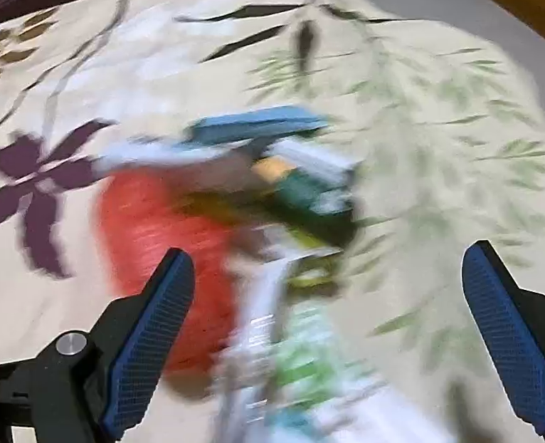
Q: If you measured straight from the point at (491, 105) to the point at (219, 183) with a ruler, what would you get? Roughly is fine.
A: 7 in.
Q: Work out whether the point at (441, 152) or the point at (287, 293) is the more distant one.
A: The point at (441, 152).
Q: Find the depth of the point at (491, 105). Roughly is fine.
A: 9 in.
Q: distance between the point at (30, 184) and the point at (441, 152)? Roughly is fine.
A: 10 in.
Q: Say whether the point at (543, 156) sits closer to the lens than the point at (30, 184) does. Reply YES or NO.
A: YES.
Q: Quick sanity check: the point at (219, 183) more than 4.1 in out from the camera? Reply YES or NO.
A: YES.
Q: Camera-to-point at (415, 160) range? Roughly is fine.
A: 9 in.
